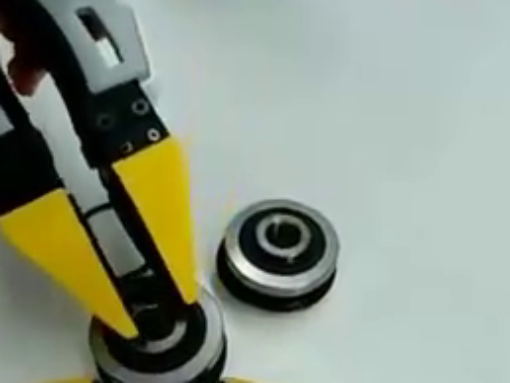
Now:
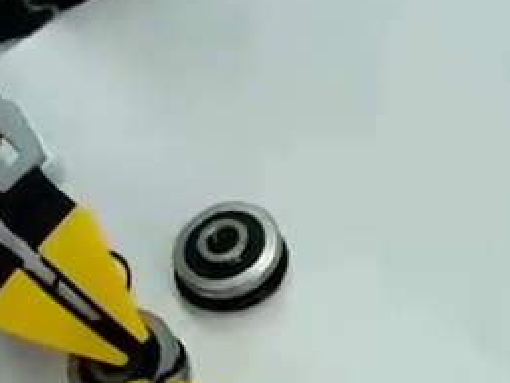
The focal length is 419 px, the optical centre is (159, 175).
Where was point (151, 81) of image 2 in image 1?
[228, 60]
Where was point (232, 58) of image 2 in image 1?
[314, 68]
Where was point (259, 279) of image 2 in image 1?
[308, 287]
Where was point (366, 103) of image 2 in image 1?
[434, 158]
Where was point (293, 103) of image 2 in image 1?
[366, 132]
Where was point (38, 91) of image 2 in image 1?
hidden
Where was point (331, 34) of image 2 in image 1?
[413, 83]
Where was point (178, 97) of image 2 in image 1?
[253, 85]
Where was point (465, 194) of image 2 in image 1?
[503, 275]
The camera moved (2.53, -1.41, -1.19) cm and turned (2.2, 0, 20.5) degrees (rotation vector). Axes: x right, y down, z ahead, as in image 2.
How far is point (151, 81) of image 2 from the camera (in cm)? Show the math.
Match in image 1: (228, 60)
Lens distortion: small
With the camera's turn undone = (228, 60) rotated by (-2.2, 0, -20.5) degrees = (186, 60)
Shift in x = 186 - 151 = 35 px
Pixels from centre = 186 - 159 = 27 px
Depth = (focal length * move right - pixels from centre * move ahead) / shift = (419 * 2.53 - 27 * (-1.19)) / 35 = (1060.07 - (-32.13)) / 35 = 1092.2 / 35 = 31.2 cm
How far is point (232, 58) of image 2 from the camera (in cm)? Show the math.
Match in image 1: (314, 68)
Lens distortion: too large to triangulate
Estimated depth: about 28.6 cm
